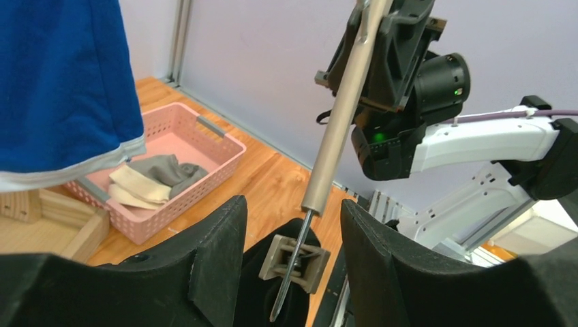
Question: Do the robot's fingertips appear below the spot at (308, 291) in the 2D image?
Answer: No.

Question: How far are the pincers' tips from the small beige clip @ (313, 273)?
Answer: 3.6 centimeters from the fingertips.

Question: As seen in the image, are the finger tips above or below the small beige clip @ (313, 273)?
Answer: In the image, the finger tips are above the small beige clip @ (313, 273).

